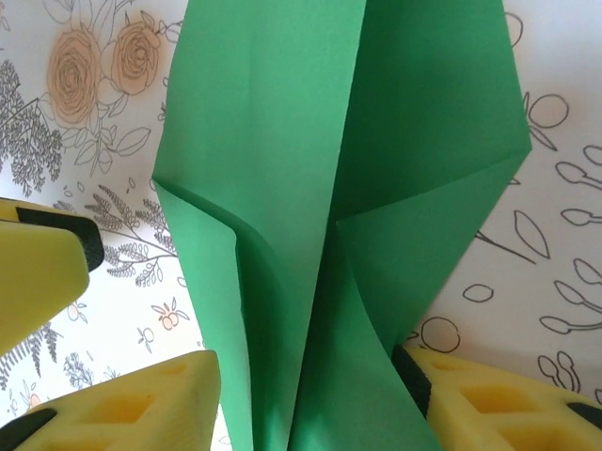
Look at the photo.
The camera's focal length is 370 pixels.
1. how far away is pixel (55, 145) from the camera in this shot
Approximately 165 millimeters.
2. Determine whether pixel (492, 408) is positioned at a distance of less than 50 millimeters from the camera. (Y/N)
N.
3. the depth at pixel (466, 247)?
Approximately 85 millimeters.
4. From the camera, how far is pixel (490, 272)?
Approximately 83 millimeters.
